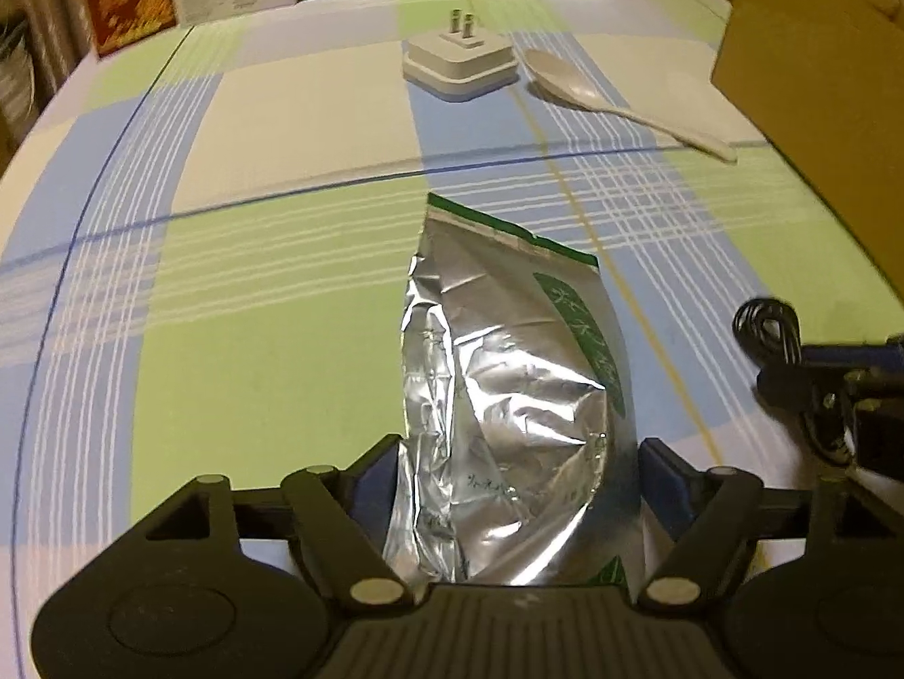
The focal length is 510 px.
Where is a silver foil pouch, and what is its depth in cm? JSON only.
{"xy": [507, 408], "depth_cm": 13.3}
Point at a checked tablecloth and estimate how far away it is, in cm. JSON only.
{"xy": [264, 298], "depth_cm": 20.0}
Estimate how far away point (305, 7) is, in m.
0.396
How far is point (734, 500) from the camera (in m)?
0.087
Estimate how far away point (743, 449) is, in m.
0.181
